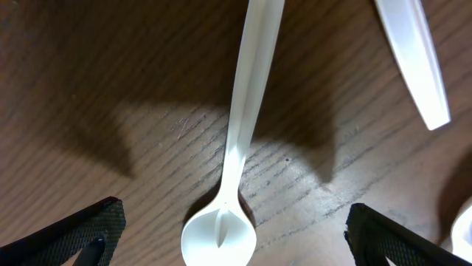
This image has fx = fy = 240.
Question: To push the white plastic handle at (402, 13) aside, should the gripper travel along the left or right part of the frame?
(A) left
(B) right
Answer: B

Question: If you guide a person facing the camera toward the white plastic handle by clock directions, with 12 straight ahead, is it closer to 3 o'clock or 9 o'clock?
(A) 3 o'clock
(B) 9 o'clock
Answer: B

